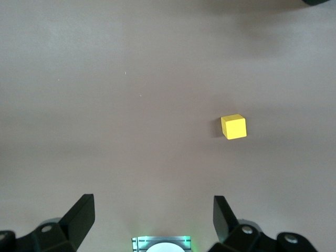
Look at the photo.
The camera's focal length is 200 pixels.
Q: How wide does the hand have to open to take the block near <233, 127>?
A: 6.2 centimeters
